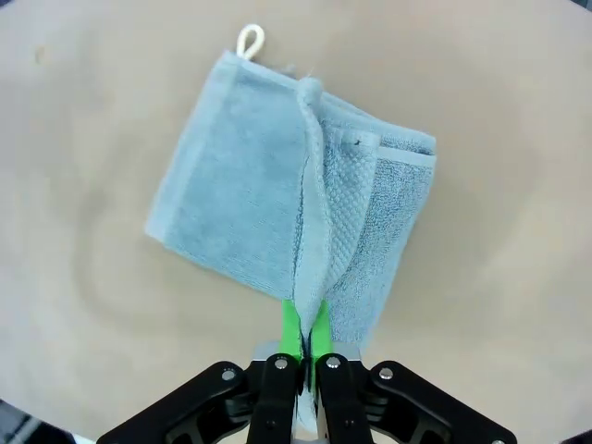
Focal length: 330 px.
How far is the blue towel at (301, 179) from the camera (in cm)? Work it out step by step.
True size ≈ 17.0 cm
Opposite edges: (252, 286), (338, 99)
Apparent size = √((338 − 252)² + (286 − 99)²) = 206 px
Distance from the camera = focal length × true size / apparent size = 330 × 17.0 / 206 = 27.2 cm
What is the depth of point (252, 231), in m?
0.271
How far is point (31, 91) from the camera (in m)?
0.257
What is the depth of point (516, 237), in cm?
26.5
